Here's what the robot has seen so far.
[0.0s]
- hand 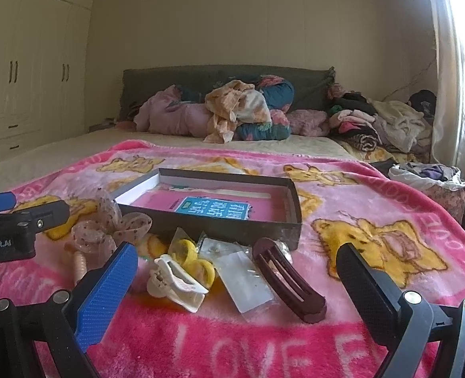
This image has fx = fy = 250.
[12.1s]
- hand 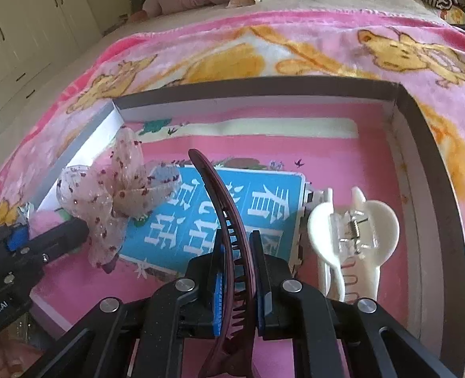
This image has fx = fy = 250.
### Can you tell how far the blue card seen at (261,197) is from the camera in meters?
0.16 metres

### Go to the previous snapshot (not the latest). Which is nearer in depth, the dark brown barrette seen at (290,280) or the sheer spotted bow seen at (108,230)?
The dark brown barrette

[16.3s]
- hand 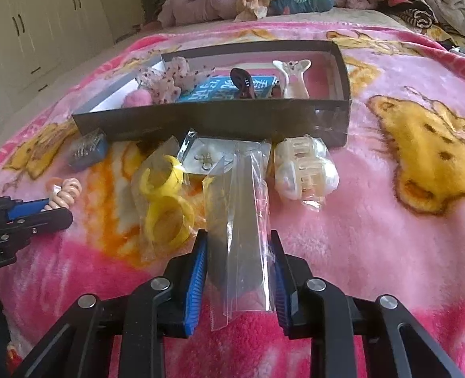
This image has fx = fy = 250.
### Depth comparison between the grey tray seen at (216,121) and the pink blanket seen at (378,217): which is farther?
The grey tray

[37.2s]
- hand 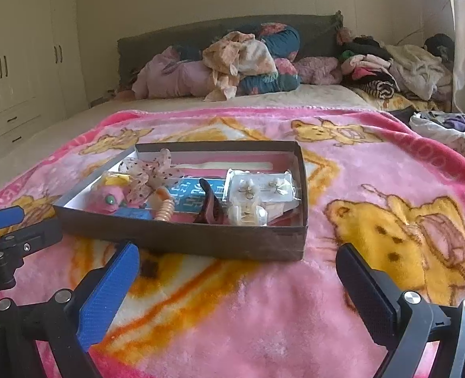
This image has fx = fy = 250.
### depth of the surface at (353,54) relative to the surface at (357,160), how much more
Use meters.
0.99 metres

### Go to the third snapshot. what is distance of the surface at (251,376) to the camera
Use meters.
0.09 metres

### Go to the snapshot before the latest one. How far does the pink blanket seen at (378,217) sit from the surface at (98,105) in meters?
0.33 metres

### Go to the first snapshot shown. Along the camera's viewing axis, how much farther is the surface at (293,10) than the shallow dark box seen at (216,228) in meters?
1.63 metres

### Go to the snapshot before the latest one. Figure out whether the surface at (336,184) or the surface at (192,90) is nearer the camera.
The surface at (336,184)

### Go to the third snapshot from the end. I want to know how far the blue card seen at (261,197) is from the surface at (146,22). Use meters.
1.41 metres

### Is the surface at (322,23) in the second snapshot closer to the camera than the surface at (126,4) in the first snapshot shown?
Yep

